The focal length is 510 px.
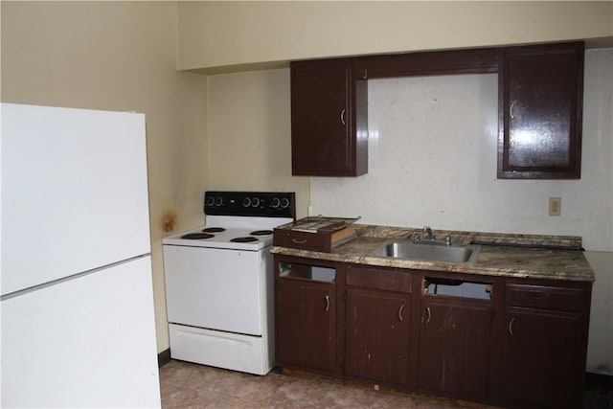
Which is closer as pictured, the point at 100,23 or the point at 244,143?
the point at 100,23

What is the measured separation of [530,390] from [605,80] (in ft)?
5.93

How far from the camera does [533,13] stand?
2750mm

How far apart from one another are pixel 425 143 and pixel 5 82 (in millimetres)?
2427

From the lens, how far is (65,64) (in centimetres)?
272

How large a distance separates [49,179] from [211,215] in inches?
98.8

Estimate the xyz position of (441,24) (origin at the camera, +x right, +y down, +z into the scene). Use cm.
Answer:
(77, -103, 292)

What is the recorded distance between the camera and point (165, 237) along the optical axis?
11.6 ft

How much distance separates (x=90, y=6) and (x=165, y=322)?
2.08 meters

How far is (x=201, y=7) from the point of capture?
348 cm

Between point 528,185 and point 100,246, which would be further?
point 528,185

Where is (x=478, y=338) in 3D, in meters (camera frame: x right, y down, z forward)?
(0.93, 0.73, 2.78)

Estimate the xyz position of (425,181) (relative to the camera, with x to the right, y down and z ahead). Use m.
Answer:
(0.80, -0.15, 3.42)

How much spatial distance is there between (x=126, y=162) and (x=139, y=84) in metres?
1.68

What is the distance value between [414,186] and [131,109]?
1896 mm

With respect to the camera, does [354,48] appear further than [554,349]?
Yes

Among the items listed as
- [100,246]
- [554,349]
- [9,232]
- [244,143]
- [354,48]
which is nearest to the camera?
[9,232]

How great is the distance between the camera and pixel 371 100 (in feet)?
11.5

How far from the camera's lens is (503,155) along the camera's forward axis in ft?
9.70

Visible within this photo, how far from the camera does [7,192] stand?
4.42 feet

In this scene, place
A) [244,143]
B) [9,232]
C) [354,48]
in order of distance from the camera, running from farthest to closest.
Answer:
[244,143] → [354,48] → [9,232]

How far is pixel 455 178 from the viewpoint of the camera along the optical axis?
132 inches

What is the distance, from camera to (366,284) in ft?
9.84
